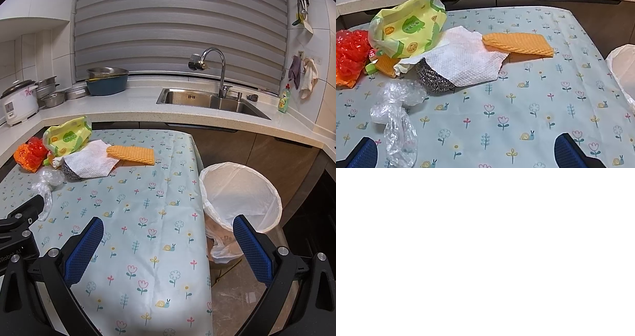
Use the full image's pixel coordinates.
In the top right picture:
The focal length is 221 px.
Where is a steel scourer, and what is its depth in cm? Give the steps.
Location: (431, 78)
Opposite edges: (416, 65), (446, 92)
Apparent size = sqrt((446 - 416)**2 + (92 - 65)**2) = 40 px
Physical size ~ 6.2 cm
Depth = focal length * physical size / apparent size = 221 * 6.2 / 40 = 34.3 cm
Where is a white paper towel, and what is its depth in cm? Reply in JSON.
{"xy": [467, 58], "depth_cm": 36.3}
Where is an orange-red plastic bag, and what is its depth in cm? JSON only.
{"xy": [338, 62], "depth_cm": 36.8}
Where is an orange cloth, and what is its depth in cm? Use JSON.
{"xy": [517, 44], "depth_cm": 40.0}
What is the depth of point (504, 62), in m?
0.401
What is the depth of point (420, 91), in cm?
32.7
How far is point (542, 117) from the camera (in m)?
0.299
